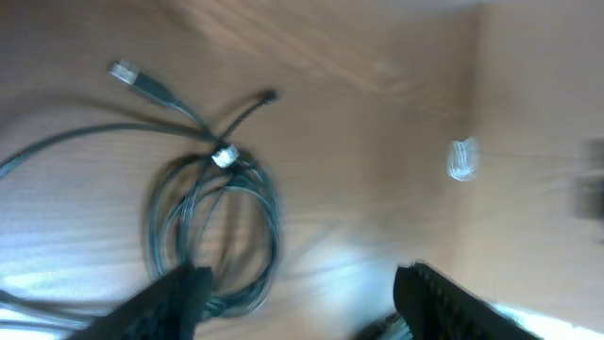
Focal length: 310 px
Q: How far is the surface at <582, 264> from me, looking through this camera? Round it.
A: 27 inches
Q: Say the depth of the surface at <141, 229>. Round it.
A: 9 inches
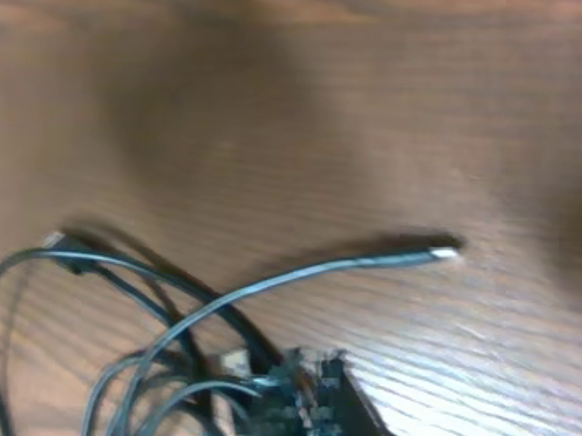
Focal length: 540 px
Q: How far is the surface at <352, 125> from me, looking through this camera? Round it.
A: 8 inches
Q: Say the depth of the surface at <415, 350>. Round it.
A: 7 inches
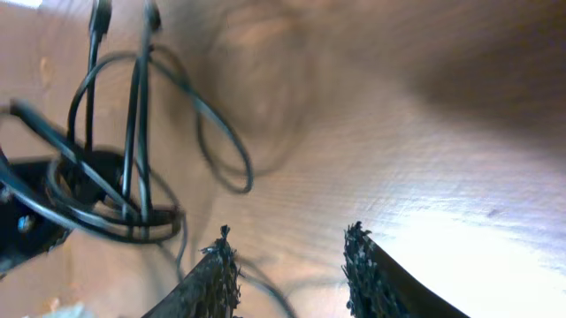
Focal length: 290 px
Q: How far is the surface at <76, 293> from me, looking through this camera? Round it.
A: 31 inches
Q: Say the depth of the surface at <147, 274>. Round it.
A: 17 inches
